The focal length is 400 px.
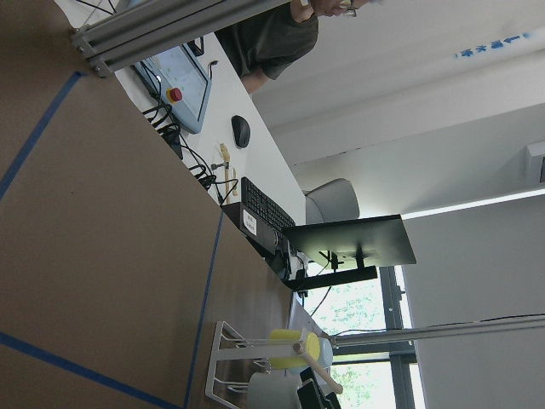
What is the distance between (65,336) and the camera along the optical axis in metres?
0.447

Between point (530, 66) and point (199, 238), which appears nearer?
point (199, 238)

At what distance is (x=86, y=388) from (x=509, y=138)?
2436 millimetres

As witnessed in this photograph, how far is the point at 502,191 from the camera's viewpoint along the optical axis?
260.2 centimetres

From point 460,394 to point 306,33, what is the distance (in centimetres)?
201.2

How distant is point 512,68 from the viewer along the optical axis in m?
2.217

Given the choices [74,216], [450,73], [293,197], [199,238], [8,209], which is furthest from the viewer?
[450,73]

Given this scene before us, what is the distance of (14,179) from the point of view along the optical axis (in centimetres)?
42.8

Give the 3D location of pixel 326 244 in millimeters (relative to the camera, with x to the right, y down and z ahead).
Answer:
(157, 109, 1160)

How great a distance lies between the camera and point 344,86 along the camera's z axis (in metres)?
2.549

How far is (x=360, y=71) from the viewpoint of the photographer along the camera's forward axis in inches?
104.92

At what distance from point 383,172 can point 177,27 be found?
2.168m

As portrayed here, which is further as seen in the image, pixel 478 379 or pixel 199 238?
pixel 478 379

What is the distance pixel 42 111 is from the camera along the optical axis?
0.479 metres

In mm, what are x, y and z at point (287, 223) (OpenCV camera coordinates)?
(55, 64, 1499)

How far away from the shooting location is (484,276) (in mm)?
2470

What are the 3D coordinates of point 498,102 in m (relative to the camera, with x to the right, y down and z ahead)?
(1.224, -0.565, 2.142)

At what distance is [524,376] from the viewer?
2072 mm

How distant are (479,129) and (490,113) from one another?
0.103 meters

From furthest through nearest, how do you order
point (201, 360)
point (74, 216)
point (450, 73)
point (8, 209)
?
point (450, 73) > point (201, 360) > point (74, 216) > point (8, 209)

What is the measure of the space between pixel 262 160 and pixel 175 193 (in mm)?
762

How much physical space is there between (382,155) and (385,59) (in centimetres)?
70.5

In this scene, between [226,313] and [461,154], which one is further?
[461,154]
